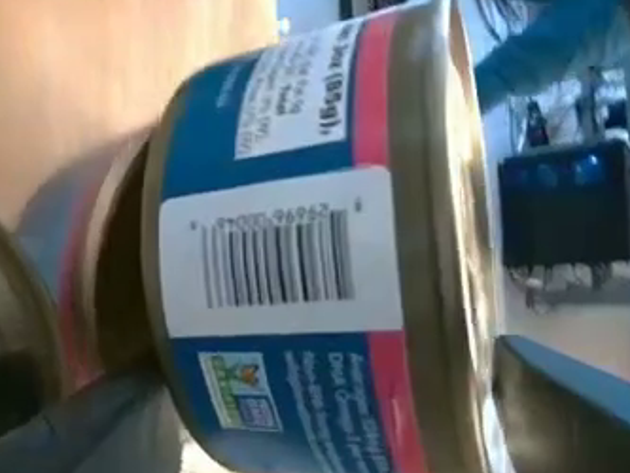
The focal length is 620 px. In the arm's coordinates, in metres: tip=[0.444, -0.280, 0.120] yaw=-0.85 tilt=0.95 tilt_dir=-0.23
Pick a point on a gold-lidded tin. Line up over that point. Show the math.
Gold-lidded tin: pixel (315, 233)
Going straight down, the gripper lands at: (103, 352)
Error right in the image ≈ -0.029 m, after correcting for the viewing angle (in raw pixels, the point is right of the landing spot)
Error up in the image ≈ 0.017 m
Image right, in the arm's axes = (cos(yaw), sin(yaw)) = (cos(-0.85), sin(-0.85)) = (0.660, -0.751)
Image up, in the arm's axes = (-sin(yaw), cos(yaw)) = (0.751, 0.660)
Move = error right × image right + error up × image up = -0.029 × (0.660, -0.751) + 0.017 × (0.751, 0.660) = (-0.006, 0.033) m
New position = tip + move = (0.444, -0.280) + (-0.006, 0.033) = (0.438, -0.247) m
Distance to move = √((-0.006)² + 0.033²) = 0.034 m
Lined up already (within 0.02 m)? 0.034 ≥ 0.02, so no
